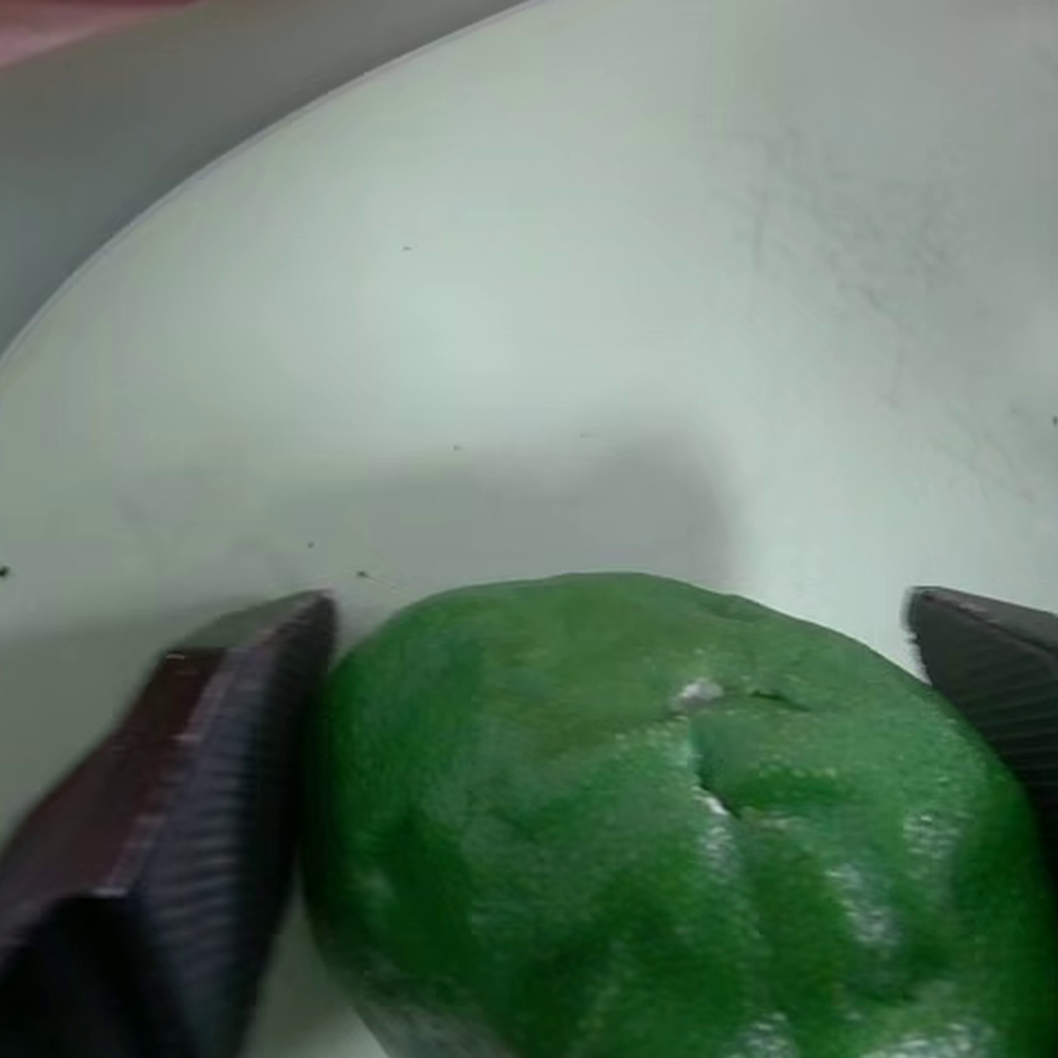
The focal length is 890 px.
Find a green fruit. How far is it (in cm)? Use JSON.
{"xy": [641, 830], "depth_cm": 6.0}
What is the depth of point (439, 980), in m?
0.063
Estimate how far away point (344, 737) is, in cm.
7.6
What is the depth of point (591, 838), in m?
0.060
